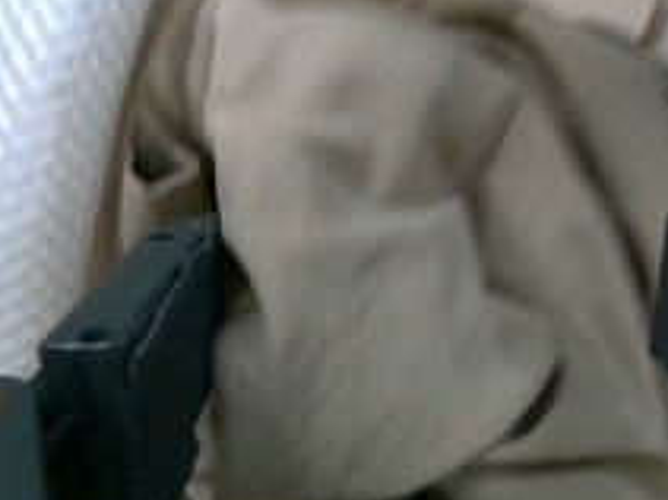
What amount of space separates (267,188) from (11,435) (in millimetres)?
41

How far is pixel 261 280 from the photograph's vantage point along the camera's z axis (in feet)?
0.285

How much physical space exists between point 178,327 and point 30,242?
0.065 metres

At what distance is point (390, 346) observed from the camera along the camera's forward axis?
0.285 feet

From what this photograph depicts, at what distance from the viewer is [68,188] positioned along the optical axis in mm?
123

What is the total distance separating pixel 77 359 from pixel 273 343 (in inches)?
1.02

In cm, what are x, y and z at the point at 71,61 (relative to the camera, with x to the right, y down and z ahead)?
(-4.8, -3.5, 12.8)

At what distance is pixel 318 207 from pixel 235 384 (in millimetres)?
25

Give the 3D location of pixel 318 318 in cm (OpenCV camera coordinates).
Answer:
(-0.2, 0.8, 8.6)

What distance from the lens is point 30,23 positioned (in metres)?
0.131

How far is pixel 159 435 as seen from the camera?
7.3 cm

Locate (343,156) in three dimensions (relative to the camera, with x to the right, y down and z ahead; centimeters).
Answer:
(0.1, -1.2, 8.9)

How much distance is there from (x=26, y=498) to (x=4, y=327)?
0.084m

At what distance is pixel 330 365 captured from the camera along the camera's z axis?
87mm

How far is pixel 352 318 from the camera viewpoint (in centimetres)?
8.6

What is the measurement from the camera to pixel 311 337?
86 millimetres

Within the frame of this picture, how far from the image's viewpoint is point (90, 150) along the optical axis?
119 mm
